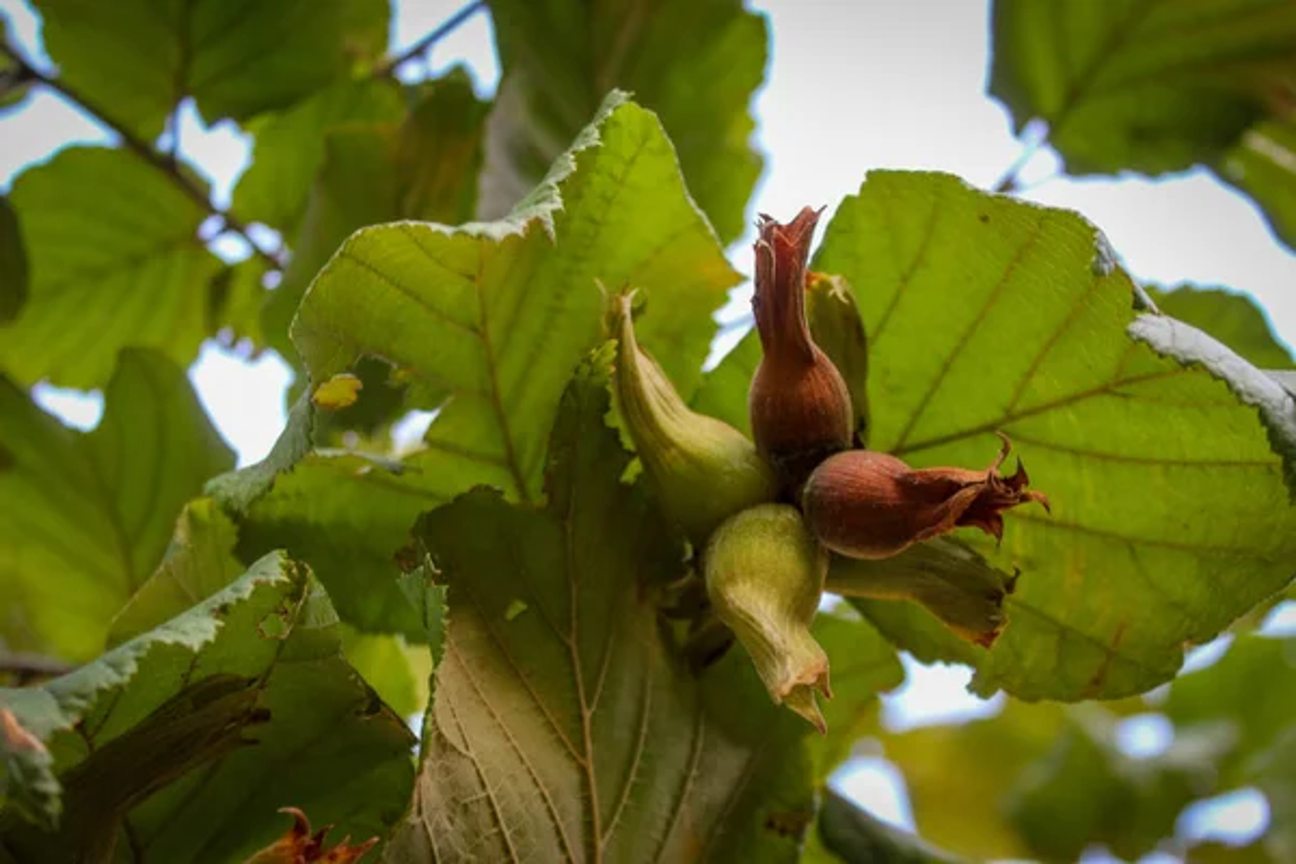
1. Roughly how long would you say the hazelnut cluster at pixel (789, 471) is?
~7.7 cm.
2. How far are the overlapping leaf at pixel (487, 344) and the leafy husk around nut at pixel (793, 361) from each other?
~5.7 cm.
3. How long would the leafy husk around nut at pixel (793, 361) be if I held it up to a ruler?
~4.0 cm.
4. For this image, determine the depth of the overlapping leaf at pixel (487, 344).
~34.6 cm.
